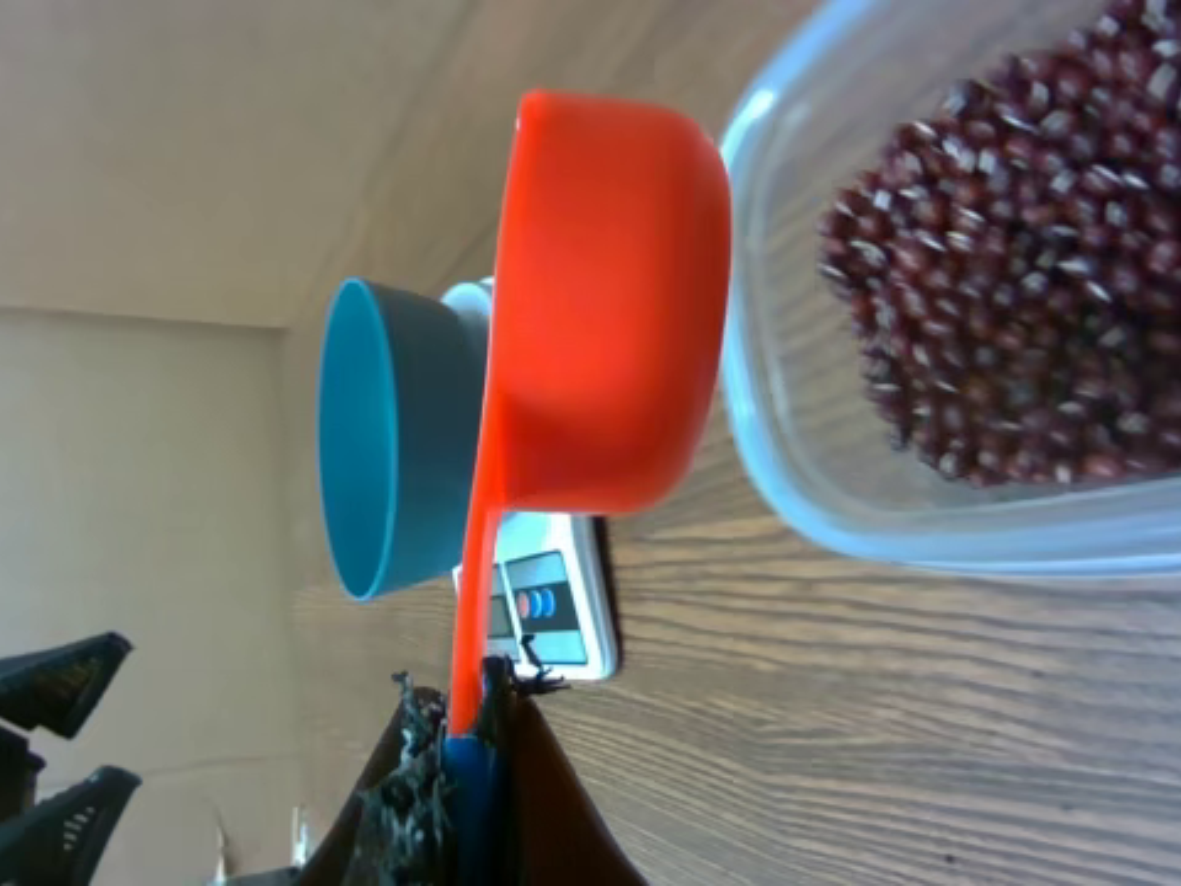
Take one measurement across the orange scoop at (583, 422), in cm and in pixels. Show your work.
Physical size: about 2.8 cm
Edge pixels: (484, 411), (697, 435)
Size in the image = sqrt((697 - 484)^2 + (435 - 411)^2) = 214 px
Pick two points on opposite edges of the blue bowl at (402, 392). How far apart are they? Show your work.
Physical size: about 14.3 cm
Edge pixels: (378, 596), (411, 292)
Size in the image = sqrt((411 - 378)^2 + (596 - 292)^2) = 306 px
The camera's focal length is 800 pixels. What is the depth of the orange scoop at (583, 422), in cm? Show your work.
Depth = focal length * physical size / size in the image = 800 * 2.8 / 214 = 10.5 cm
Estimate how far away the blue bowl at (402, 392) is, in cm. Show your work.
Depth = focal length * physical size / size in the image = 800 * 14.3 / 306 = 37.4 cm
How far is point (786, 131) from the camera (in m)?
0.184
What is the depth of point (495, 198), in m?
0.500
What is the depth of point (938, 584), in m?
0.225
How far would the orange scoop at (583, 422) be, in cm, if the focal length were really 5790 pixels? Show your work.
Depth = focal length * physical size / size in the image = 5790 * 2.8 / 214 = 75.8 cm
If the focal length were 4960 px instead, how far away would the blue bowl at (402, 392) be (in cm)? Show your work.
Depth = focal length * physical size / size in the image = 4960 * 14.3 / 306 = 231.8 cm
